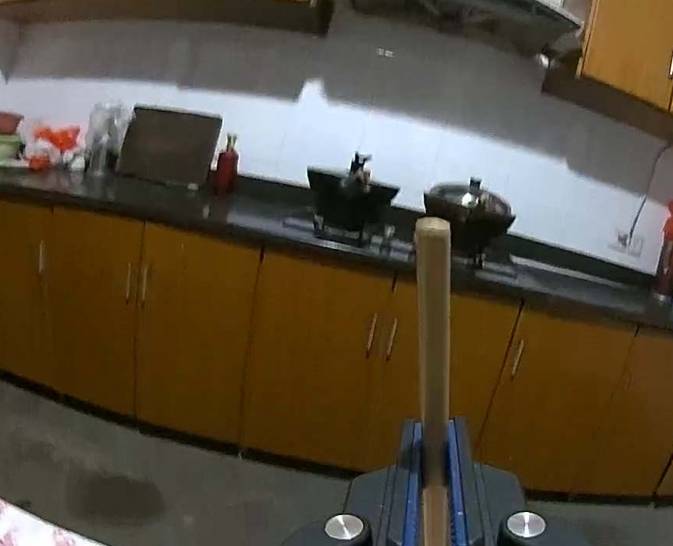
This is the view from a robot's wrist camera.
- From where the camera is, is point (234, 29) the more distant one compared to point (588, 327)? Answer yes or no.
- yes
- what is distance of point (179, 95) to the camera
I need it in m.
- 1.82 meters
- Give the depth of point (516, 380) relative to the camera. I need it in m.
- 1.35 meters
- What's the camera depth reading for point (572, 360) (m)?
- 1.32 meters
